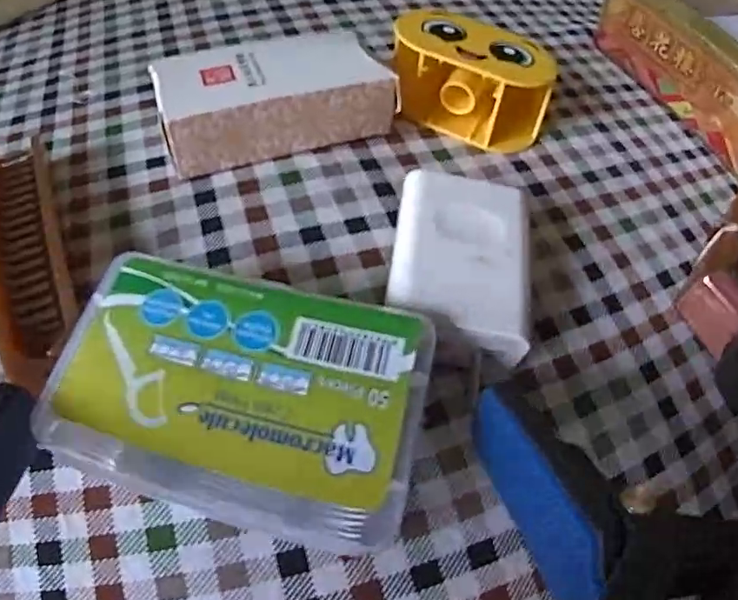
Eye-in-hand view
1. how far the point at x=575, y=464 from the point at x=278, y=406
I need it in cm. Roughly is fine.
6 centimeters
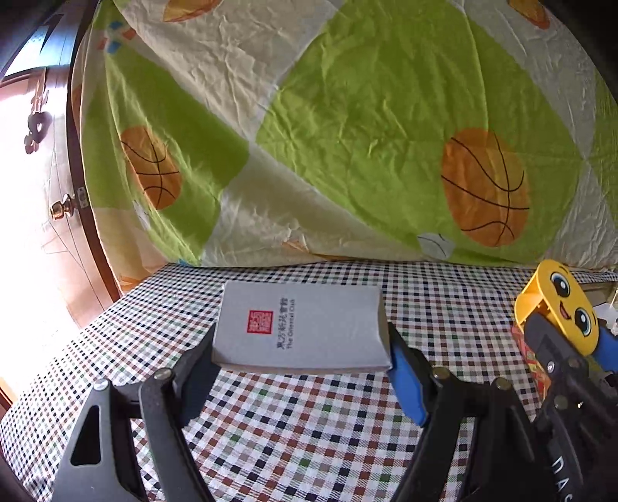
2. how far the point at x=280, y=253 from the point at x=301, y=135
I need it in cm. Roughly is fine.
18 centimeters
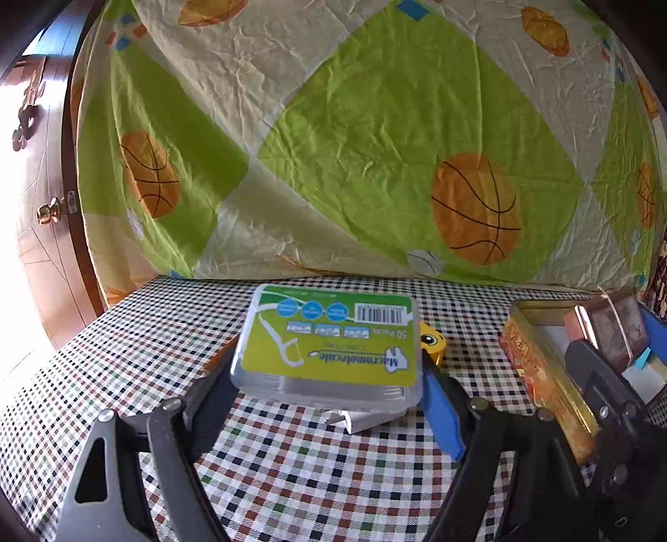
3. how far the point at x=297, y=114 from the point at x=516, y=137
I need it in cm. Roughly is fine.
31 centimeters
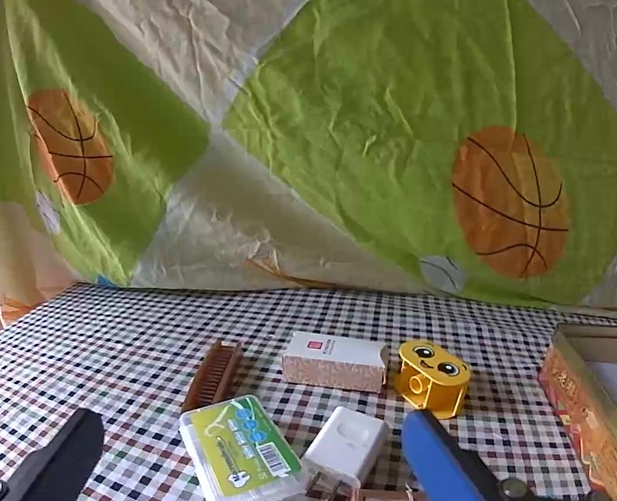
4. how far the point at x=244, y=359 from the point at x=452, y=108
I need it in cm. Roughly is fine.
31 centimeters
